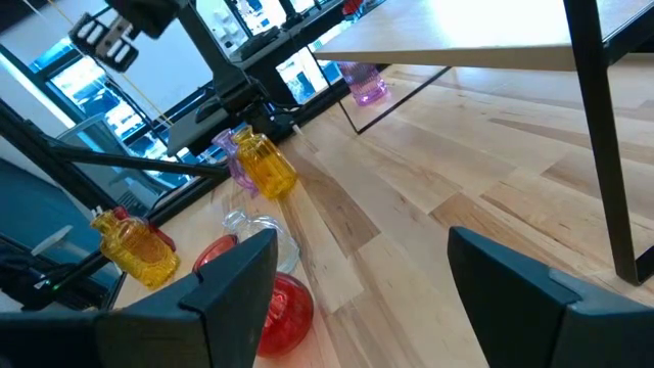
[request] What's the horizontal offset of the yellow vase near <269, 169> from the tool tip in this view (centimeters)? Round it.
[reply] left by 11 centimetres
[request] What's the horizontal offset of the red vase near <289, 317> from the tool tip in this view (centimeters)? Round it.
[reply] left by 5 centimetres
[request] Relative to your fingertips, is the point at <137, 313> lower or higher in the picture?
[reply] lower
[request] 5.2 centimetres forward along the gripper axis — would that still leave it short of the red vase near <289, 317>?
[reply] yes
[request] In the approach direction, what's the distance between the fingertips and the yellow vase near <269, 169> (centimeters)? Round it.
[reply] 39 centimetres
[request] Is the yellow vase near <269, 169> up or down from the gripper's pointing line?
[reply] down
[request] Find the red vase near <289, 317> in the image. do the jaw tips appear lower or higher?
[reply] higher
